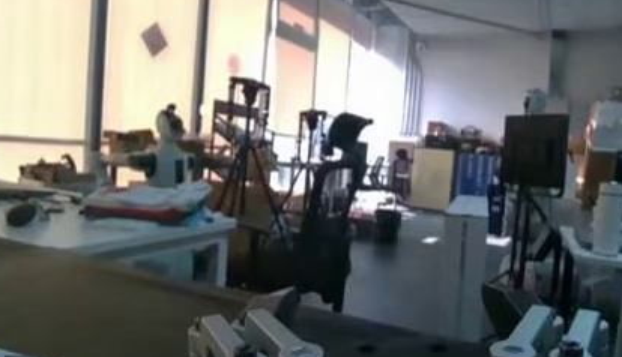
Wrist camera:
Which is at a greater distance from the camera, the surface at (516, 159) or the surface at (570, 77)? The surface at (570, 77).
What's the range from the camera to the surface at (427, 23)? Approximately 7.94 m.
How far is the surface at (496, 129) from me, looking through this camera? Approximately 7.66 m.
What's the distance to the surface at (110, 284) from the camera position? Approximately 0.81 m.
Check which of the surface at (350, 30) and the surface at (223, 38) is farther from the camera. The surface at (350, 30).
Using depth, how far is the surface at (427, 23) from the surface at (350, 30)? Approximately 1.28 m.
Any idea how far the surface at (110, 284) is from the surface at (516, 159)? Approximately 1.88 m.
